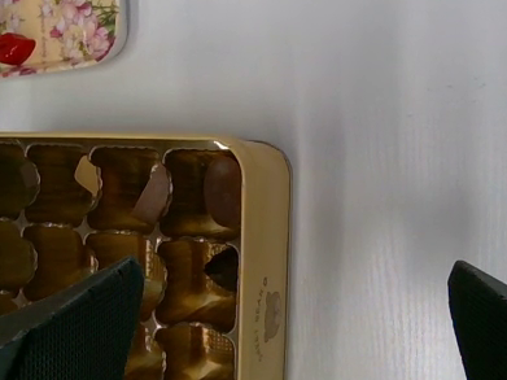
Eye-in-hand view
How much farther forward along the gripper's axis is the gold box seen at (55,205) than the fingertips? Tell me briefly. Approximately 10.1 centimeters.
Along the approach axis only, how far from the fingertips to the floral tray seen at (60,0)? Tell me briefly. About 22.0 centimeters along the axis.
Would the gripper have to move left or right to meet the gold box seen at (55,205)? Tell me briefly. It's left for the gold box seen at (55,205).
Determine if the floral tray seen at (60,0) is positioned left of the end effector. yes
